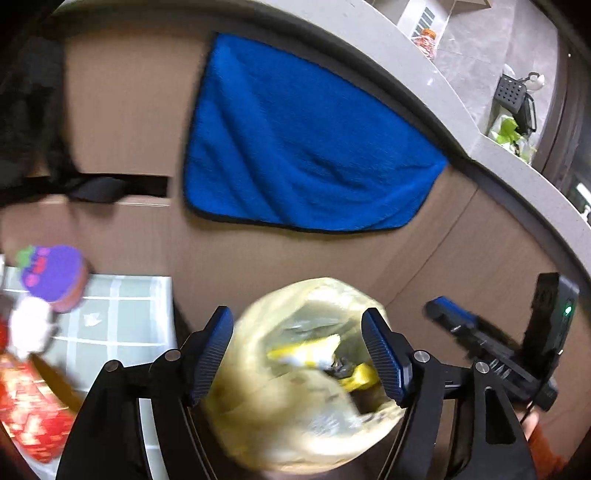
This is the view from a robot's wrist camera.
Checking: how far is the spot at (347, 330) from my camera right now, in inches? The spot at (347, 330) sits 12.9 in from the camera.
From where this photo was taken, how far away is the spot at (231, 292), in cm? The spot at (231, 292) has a depth from the camera of 30.8 cm.
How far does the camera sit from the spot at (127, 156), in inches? The spot at (127, 156) appears at a camera distance of 5.5 in.
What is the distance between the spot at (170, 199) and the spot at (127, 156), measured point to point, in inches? Going straight from the spot at (170, 199) to the spot at (127, 156) covers 2.4 in.
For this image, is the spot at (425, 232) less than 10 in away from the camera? No
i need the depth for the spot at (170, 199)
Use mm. Measured from the camera, the spot at (170, 199) is 186 mm away.
